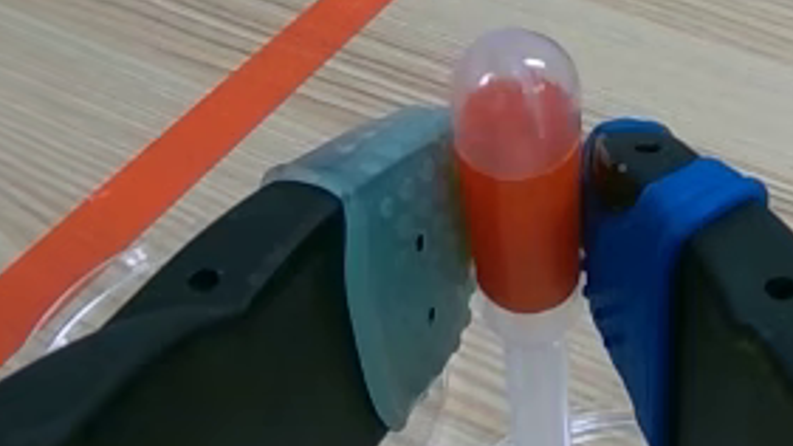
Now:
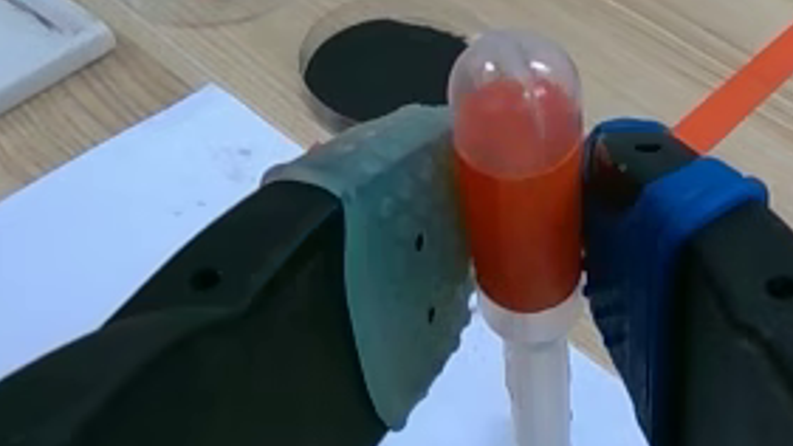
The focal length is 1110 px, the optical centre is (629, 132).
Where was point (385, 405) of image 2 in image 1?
on the gripper
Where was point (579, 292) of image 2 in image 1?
on the gripper
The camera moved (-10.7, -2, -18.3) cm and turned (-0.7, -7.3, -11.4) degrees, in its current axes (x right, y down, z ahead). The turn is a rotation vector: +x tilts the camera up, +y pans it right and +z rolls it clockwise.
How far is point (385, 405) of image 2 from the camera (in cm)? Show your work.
Match in image 1: it moves with the camera, so can't triangulate
Depth ≈ 10.7 cm
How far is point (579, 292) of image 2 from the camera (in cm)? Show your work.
Match in image 1: it moves with the camera, so can't triangulate
Depth ≈ 12.4 cm
